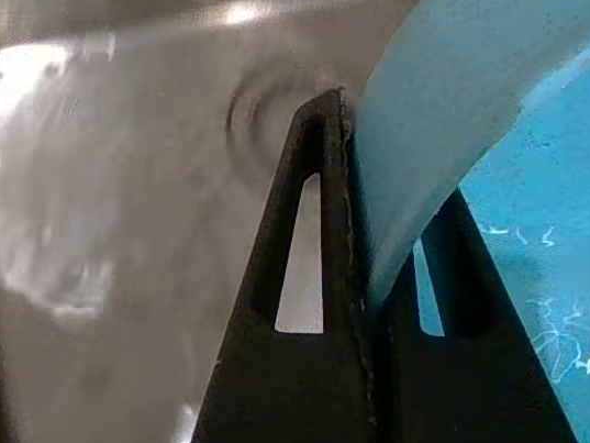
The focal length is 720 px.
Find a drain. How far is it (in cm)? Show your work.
Position in the image: (281, 84)
Edges: (231, 163), (308, 62)
Size in the image = sqrt((308 - 231)^2 + (163 - 62)^2) = 127 px
Physical size: about 9.5 cm
Depth = focal length * physical size / size in the image = 720 * 9.5 / 127 = 53.9 cm
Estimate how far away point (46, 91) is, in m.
0.490
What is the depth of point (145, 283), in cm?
45.9
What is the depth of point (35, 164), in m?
0.473
